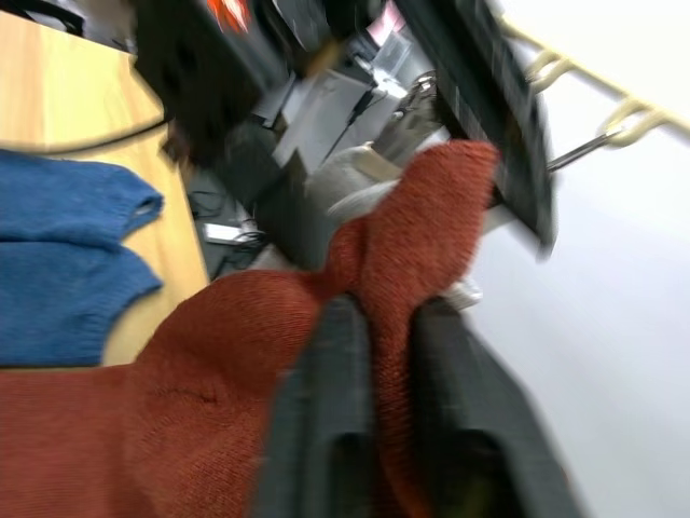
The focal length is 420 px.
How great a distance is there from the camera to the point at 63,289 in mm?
257

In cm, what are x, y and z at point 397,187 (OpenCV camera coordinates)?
(1.0, -1.4, 8.5)

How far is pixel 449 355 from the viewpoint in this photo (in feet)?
0.217

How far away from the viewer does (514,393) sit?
2.53 inches

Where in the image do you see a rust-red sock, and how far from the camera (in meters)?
[410, 227], 0.080 meters

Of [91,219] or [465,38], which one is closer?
[465,38]

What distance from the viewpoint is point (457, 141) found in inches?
3.22

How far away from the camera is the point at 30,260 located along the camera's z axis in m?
0.258

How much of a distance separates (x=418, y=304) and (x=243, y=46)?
79mm

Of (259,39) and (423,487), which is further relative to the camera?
(259,39)

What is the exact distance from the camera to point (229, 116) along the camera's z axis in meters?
0.119

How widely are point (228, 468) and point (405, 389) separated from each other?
0.051 m

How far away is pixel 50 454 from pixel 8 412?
2.9 cm

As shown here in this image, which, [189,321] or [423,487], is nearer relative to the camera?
[423,487]

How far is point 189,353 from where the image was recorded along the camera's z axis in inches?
4.94

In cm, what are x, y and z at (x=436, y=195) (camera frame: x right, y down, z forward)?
(1.7, -1.1, 8.0)

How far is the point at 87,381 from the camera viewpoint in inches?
9.00

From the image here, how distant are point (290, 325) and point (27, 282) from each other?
0.228m
